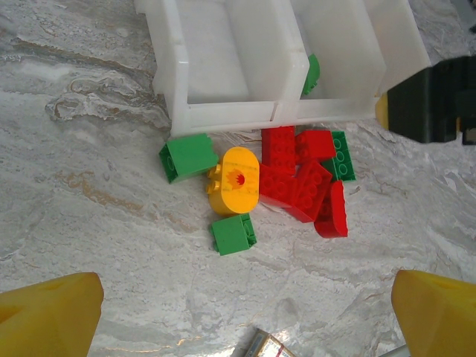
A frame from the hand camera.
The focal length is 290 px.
<question>Were the larger red lego at pixel [313, 178] exchanged with an item placed at the very middle of the picture, in which direction, left or right, would the larger red lego at pixel [313, 178] be carried?</question>
<answer>left</answer>
<question>Does dragging the larger red lego at pixel [313, 178] rightward take it away from the middle of the image?</question>
<answer>yes</answer>
